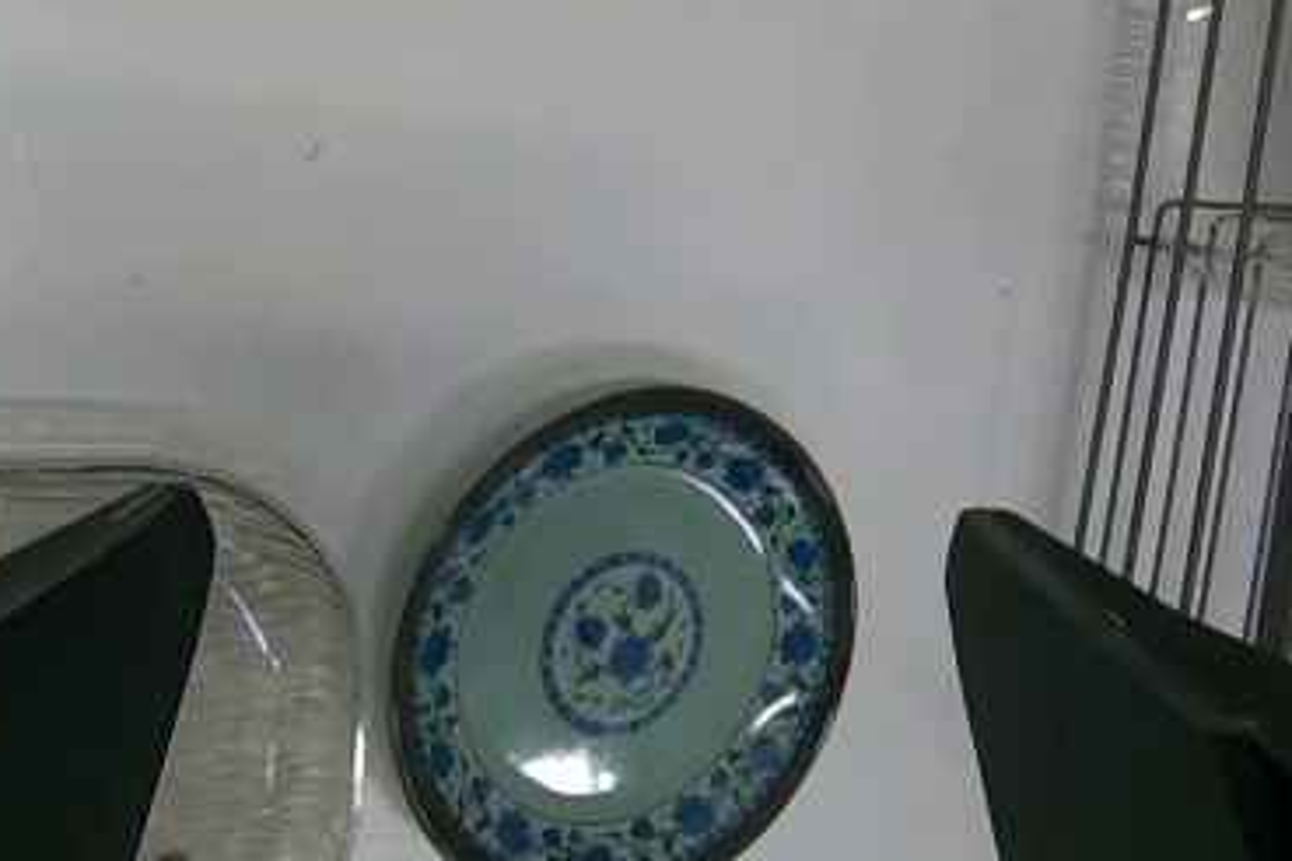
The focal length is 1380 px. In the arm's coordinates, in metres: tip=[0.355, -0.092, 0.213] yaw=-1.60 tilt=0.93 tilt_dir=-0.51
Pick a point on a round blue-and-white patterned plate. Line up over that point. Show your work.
Round blue-and-white patterned plate: at (621, 652)
Spot straight below the gripper: (146, 372)
Gap right in the picture ≈ 0.129 m
Gap up in the picture ≈ -0.086 m
Picture right, in the arm's axes = (cos(yaw), sin(yaw)) = (cos(-1.60), sin(-1.60)) = (-0.029, -1.000)
Picture up, in the arm's axes = (-sin(yaw), cos(yaw)) = (1.000, -0.029)
Move = gap right × picture right + gap up × picture up = 0.129 × (-0.029, -1.000) + (-0.086) × (1.000, -0.029) = (-0.090, -0.127) m
New position = tip + move = (0.355, -0.092) + (-0.090, -0.127) = (0.265, -0.219) m
Length of the move = √((-0.090)² + (-0.127)²) = 0.156 m
Lined up before the move (within 0.02 m)? 0.156 ≥ 0.02, so no
